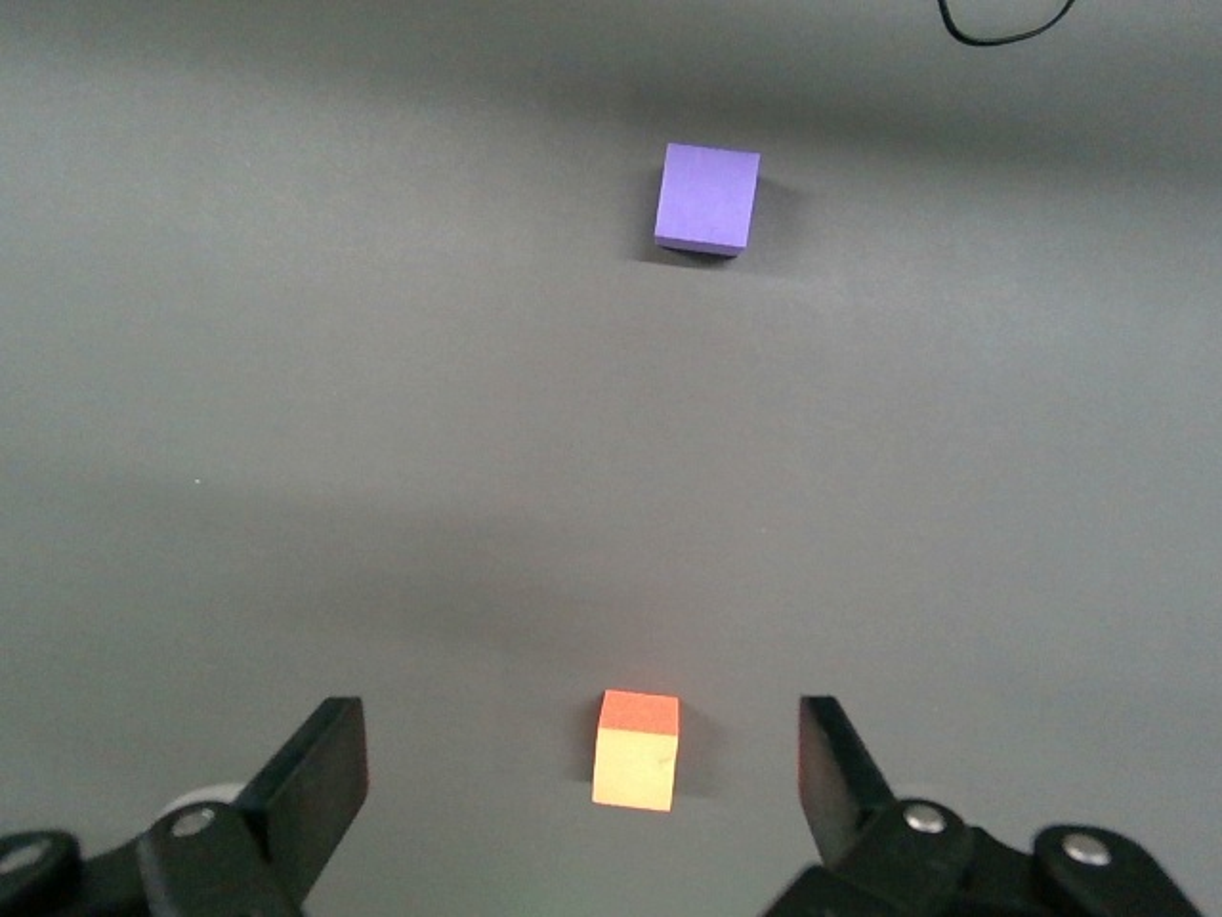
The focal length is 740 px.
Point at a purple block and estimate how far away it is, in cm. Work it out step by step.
Location: (707, 199)
Edges: (699, 250), (713, 150)
Apparent size = sqrt((713 - 699)^2 + (250 - 150)^2) = 101 px
Real size: about 6.4 cm
Depth = focal length * real size / apparent size = 740 * 6.4 / 101 = 46.9 cm
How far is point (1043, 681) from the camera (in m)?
0.579
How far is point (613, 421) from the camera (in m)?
0.574
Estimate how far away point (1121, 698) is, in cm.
57.6
